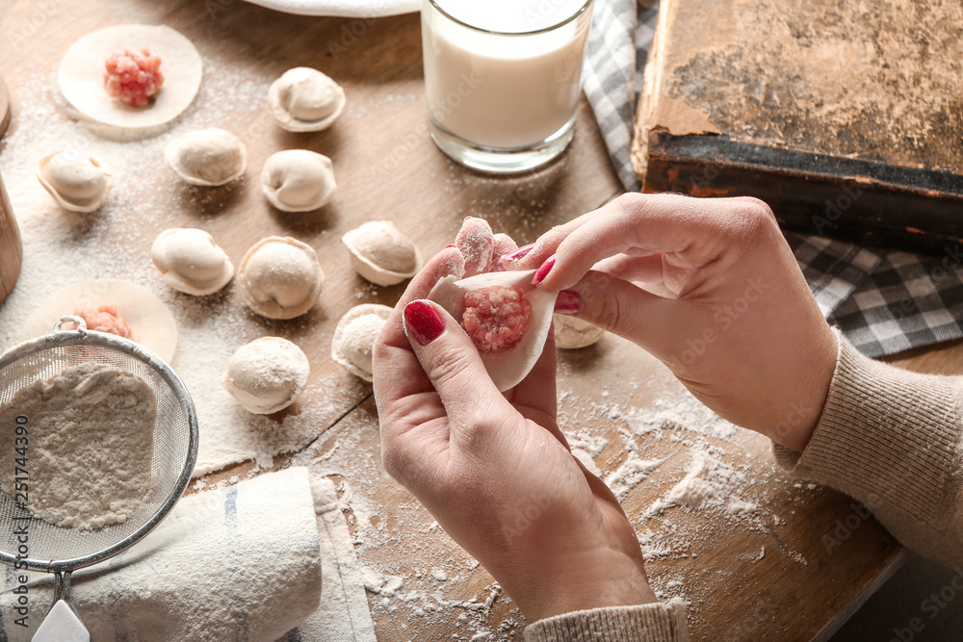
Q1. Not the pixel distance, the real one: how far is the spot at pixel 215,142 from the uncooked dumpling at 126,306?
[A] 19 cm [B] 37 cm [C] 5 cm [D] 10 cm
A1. D

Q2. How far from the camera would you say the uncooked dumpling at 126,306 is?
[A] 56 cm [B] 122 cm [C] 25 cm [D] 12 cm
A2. A

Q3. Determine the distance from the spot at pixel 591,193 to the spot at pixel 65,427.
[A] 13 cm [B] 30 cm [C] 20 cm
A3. B

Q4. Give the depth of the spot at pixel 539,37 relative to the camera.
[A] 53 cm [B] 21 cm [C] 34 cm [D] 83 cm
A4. A

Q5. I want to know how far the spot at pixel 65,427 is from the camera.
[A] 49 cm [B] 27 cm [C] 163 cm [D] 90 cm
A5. A

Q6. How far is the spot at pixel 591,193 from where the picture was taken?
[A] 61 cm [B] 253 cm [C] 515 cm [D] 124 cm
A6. A

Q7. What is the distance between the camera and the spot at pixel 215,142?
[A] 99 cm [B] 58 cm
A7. B

